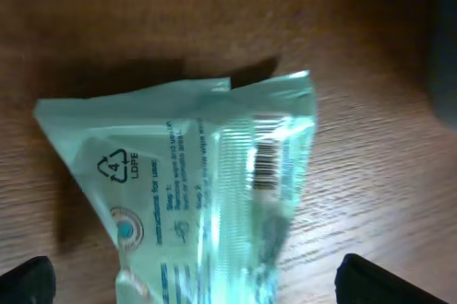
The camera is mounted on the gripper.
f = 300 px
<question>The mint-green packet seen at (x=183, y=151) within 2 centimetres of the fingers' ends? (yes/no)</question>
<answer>No</answer>
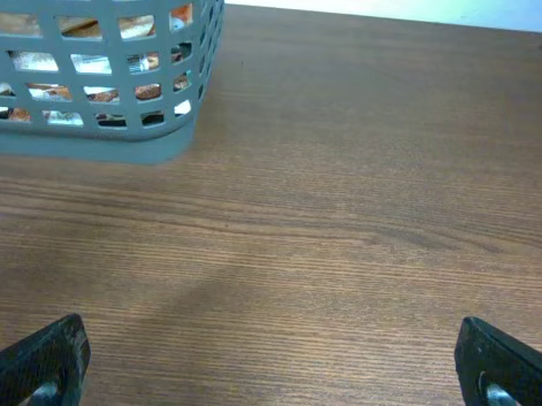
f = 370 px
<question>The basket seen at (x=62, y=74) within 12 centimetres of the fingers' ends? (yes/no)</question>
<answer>No</answer>
